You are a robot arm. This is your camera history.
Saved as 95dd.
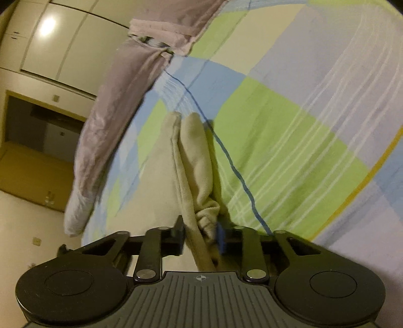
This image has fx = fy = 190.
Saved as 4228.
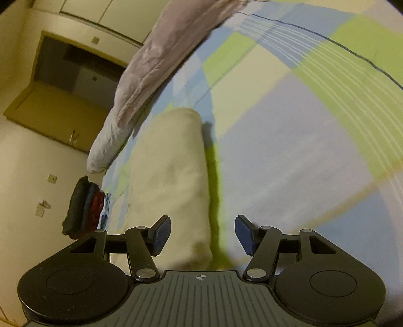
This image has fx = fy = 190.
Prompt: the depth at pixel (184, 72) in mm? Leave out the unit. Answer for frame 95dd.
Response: 371

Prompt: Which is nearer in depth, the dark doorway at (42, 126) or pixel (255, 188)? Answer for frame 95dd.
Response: pixel (255, 188)

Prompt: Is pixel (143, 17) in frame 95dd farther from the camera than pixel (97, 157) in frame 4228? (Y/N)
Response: N

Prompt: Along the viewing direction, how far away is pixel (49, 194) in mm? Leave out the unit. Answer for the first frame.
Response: 1687

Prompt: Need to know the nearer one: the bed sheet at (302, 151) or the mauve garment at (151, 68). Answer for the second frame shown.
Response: bed sheet

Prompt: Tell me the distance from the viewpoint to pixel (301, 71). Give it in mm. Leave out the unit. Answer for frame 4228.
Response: 172

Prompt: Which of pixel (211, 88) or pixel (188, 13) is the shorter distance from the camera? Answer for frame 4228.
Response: pixel (211, 88)

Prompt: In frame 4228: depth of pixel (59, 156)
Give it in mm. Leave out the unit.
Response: 1643

